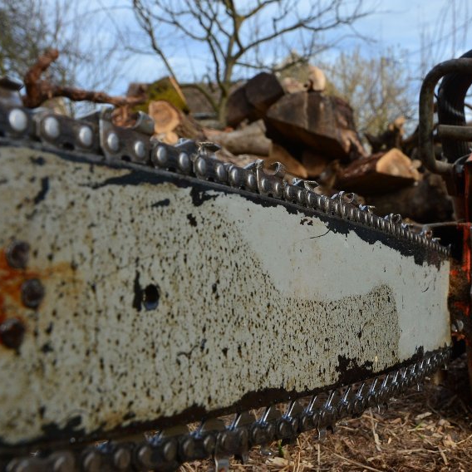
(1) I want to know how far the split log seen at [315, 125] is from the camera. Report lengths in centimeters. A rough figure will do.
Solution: The split log seen at [315, 125] has a depth from the camera of 302 centimeters.
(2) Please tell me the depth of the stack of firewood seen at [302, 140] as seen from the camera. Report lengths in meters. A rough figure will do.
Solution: The stack of firewood seen at [302, 140] lies at roughly 3.13 meters from the camera.
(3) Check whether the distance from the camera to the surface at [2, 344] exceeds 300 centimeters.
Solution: No
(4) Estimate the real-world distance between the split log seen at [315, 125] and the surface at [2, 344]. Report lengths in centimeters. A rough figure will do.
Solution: Taking depth into account, the split log seen at [315, 125] and the surface at [2, 344] are 189 centimeters apart.
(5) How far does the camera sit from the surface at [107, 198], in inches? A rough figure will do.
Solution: From the lens, the surface at [107, 198] is about 52 inches away.
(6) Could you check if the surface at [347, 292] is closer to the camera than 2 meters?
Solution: Yes
